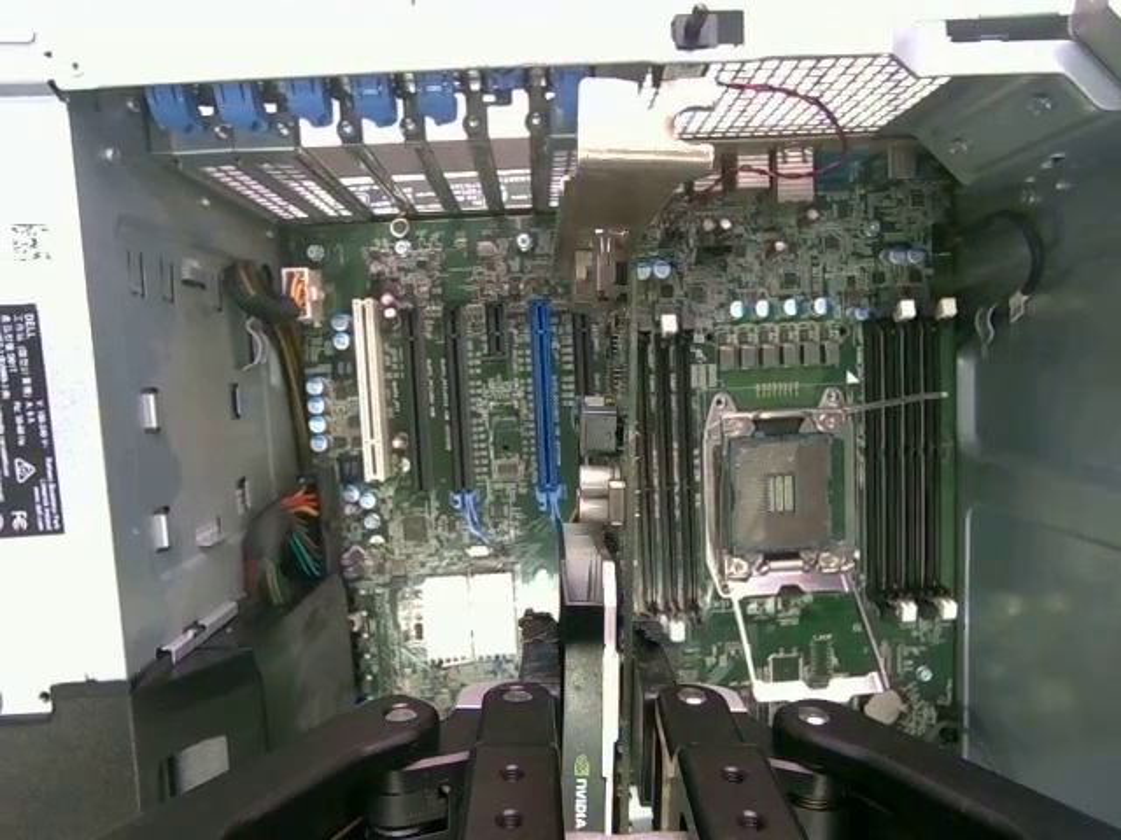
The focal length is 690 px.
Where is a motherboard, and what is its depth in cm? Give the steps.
Location: (764, 345)
Endpoints: (316, 459), (953, 443)
Apparent size = √((953 − 316)² + (459 − 443)²) = 637 px
True size ≈ 31.6 cm
Distance = focal length × true size / apparent size = 690 × 31.6 / 637 = 34.2 cm
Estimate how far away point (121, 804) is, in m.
0.197
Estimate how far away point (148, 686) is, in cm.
19.9
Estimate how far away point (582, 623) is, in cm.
13.4
